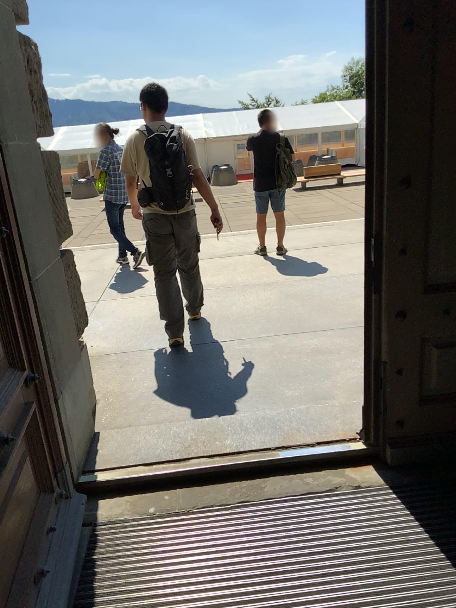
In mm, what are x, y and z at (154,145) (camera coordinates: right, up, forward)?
(-466, 978, 3234)

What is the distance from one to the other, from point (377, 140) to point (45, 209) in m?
1.40

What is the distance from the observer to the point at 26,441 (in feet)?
5.51

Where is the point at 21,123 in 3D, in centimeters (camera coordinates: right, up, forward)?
(-78, 66, 191)

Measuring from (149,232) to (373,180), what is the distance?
2063 mm

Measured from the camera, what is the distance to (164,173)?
10.8 ft

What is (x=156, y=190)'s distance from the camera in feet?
11.1

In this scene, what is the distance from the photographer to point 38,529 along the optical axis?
5.45ft

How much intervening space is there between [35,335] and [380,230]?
1.31 metres

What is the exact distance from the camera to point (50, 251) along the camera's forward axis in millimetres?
2162

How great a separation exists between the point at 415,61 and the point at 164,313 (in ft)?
7.66

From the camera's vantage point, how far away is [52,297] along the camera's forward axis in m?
2.13

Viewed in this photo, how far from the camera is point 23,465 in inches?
63.5

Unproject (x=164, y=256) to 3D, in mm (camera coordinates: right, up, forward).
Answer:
(-450, 291, 3598)

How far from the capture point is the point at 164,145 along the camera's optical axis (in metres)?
3.24

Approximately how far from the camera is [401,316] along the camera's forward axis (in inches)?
80.8

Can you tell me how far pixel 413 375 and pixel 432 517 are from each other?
551 mm
